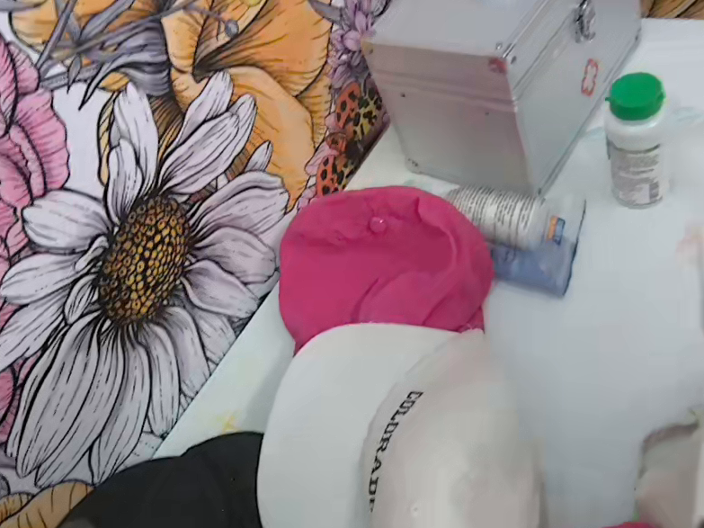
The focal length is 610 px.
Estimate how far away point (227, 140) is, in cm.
55.9
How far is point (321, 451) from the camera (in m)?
0.420
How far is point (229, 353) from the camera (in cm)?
57.7
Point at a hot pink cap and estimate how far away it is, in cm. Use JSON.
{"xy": [385, 258], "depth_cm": 53.2}
